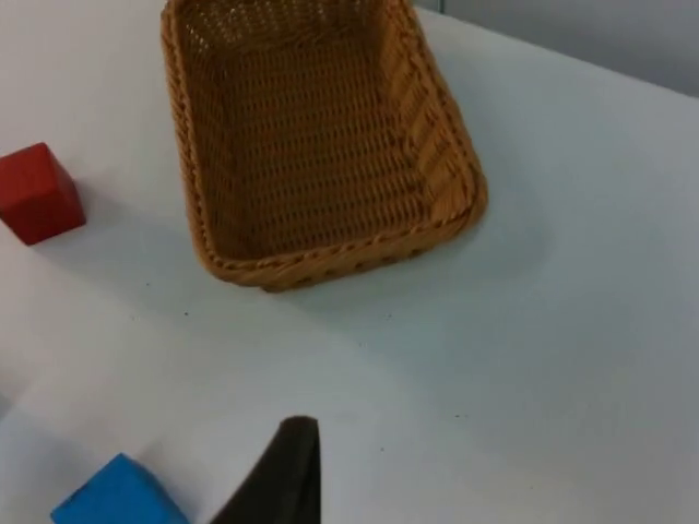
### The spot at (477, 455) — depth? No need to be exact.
42 cm

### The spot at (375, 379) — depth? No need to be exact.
44 cm

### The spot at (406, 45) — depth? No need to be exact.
52 cm

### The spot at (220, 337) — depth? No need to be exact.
47 cm

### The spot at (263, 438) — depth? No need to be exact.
43 cm

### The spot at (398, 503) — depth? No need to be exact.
40 cm

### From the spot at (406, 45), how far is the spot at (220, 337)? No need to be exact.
26 cm

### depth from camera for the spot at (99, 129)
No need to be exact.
57 cm

